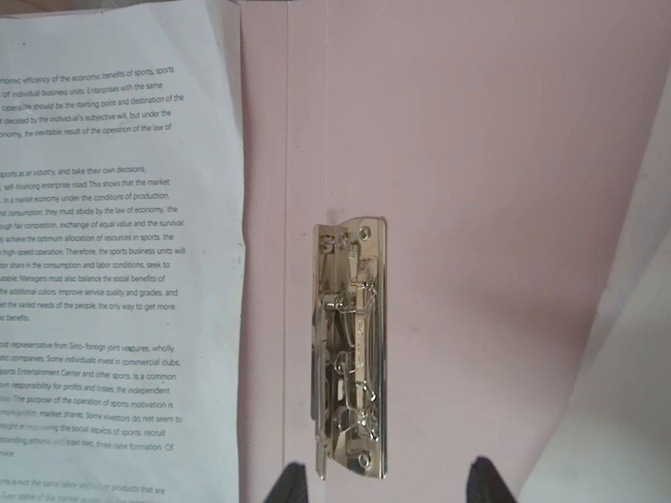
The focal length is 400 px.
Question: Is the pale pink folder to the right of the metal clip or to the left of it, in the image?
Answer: right

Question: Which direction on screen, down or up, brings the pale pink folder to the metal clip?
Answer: down

